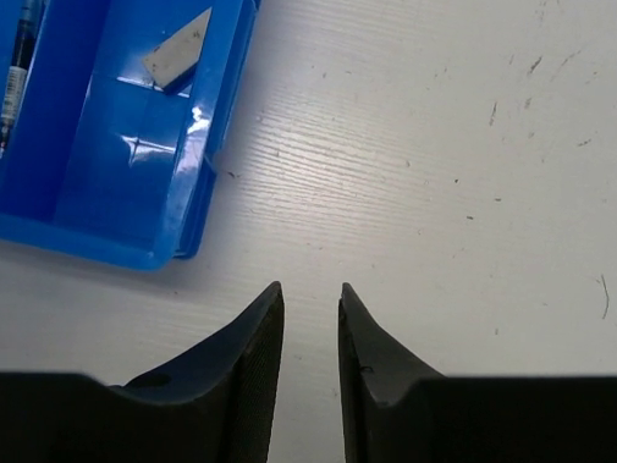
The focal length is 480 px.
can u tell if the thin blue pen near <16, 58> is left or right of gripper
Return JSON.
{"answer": "left"}
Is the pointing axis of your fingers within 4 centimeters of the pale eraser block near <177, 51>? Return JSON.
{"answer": false}
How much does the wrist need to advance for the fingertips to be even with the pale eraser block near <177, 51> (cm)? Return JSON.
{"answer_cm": 17.6}
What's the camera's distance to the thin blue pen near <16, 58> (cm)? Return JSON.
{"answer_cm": 26.9}
